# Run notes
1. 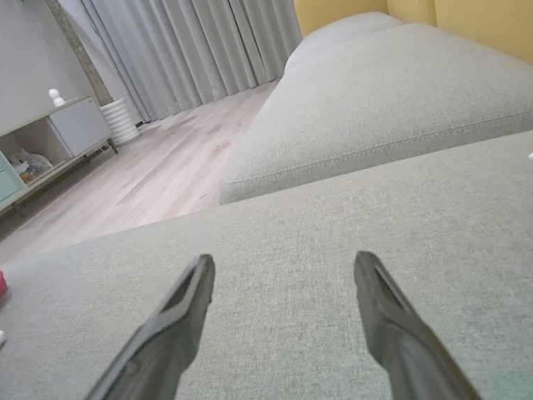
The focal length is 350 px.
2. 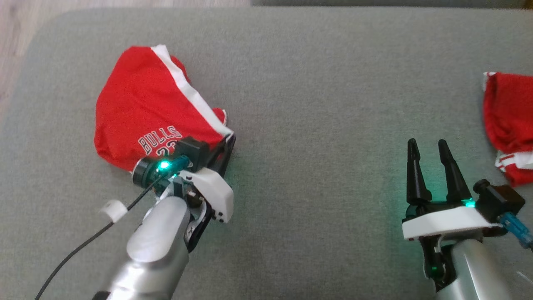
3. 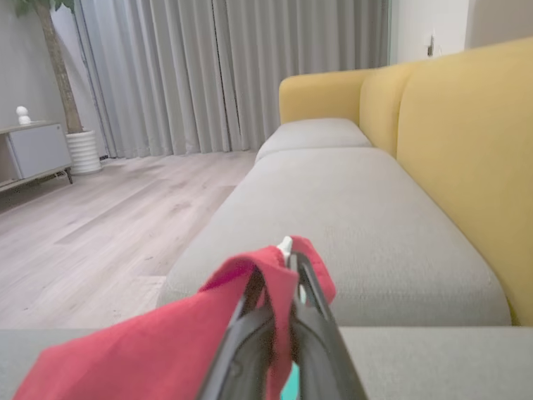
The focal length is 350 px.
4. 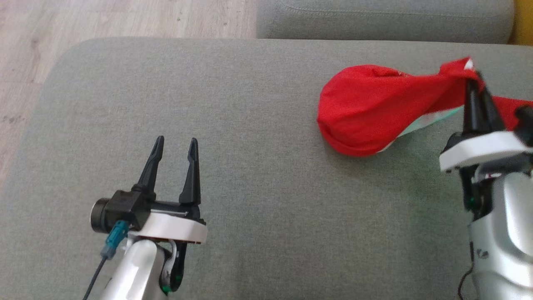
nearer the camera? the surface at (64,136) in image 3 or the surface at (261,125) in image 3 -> surface at (64,136) in image 3
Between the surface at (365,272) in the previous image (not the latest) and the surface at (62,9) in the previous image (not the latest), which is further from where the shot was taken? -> surface at (62,9) in the previous image (not the latest)
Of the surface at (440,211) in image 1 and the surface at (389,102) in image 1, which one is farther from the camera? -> surface at (389,102) in image 1
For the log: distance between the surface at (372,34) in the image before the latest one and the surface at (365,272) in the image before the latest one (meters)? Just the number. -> 3.21
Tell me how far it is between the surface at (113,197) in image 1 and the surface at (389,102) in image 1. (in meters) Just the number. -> 1.73
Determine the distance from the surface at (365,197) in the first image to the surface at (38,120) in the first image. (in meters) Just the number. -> 2.74
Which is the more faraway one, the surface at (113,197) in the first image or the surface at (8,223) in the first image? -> surface at (8,223) in the first image
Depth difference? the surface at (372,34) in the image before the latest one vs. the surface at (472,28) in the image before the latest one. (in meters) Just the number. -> 1.74
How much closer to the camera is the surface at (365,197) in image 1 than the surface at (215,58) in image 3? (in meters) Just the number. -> 3.15
